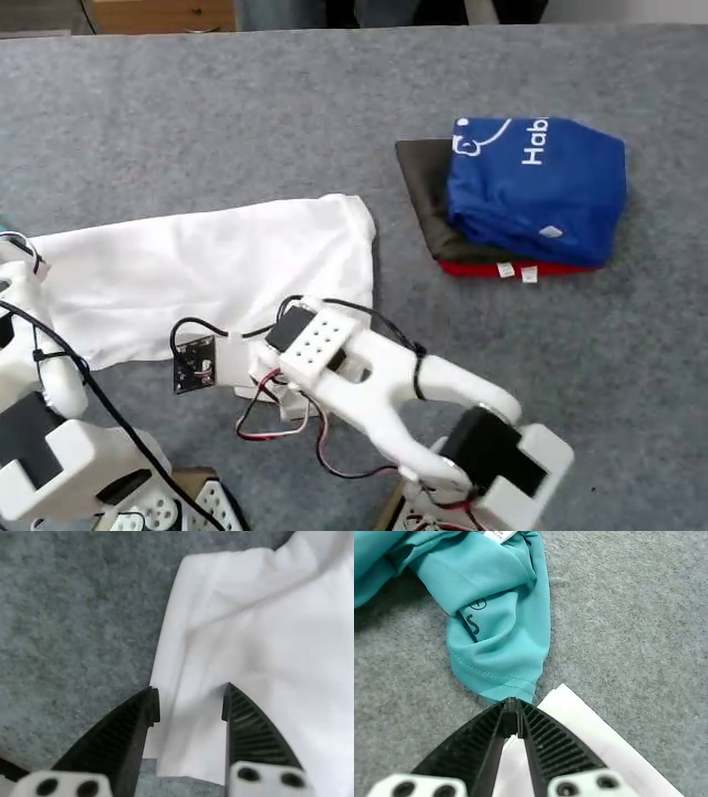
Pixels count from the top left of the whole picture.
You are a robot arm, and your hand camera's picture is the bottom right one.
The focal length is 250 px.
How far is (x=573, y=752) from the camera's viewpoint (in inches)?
3.53

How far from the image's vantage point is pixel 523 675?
0.153 m

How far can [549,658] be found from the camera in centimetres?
17.7

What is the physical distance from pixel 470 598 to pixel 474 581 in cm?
1.0

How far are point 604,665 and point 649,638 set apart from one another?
0.156ft

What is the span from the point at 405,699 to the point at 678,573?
0.245 metres

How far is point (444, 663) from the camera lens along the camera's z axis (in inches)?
6.33

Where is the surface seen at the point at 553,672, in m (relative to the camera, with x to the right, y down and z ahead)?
(0.020, 0.008, 0.174)

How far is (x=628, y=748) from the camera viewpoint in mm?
165

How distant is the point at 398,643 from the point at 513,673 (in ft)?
0.249

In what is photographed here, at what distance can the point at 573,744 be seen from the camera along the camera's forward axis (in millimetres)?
93

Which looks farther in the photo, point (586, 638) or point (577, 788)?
point (586, 638)

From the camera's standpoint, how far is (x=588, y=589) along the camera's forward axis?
202 millimetres

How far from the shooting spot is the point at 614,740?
6.49 inches

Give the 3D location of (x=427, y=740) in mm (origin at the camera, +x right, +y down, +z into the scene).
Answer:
(-56, 45, 145)

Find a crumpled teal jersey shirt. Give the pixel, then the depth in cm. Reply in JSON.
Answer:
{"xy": [498, 615], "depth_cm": 15.2}

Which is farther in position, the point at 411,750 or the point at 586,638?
the point at 586,638

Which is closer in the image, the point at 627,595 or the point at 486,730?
the point at 486,730
